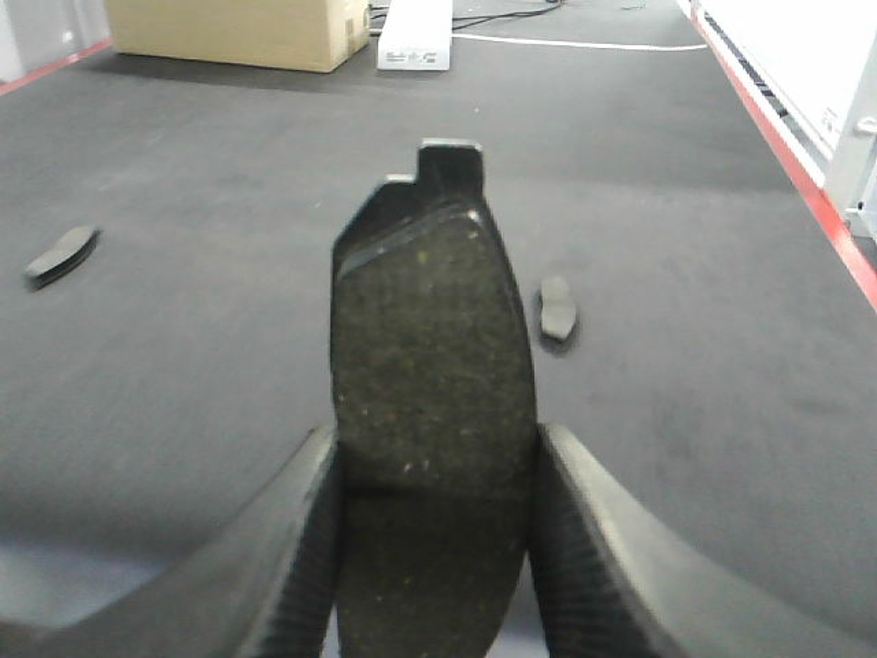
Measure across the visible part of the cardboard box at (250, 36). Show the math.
True span ≈ 50.0 cm
Edges: (113, 36), (367, 36)
Apparent span = 367 − 113 = 254 px
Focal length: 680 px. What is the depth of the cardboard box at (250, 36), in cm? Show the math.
Distance from the camera = focal length × true span ÷ apparent span = 680 × 50.0 ÷ 254 = 133.9 cm
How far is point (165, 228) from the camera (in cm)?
78.5
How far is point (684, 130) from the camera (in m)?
1.083
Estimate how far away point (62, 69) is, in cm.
129.3
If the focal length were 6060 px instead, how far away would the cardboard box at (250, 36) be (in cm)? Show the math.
Distance from the camera = focal length × true span ÷ apparent span = 6060 × 50.0 ÷ 254 = 1192.9 cm
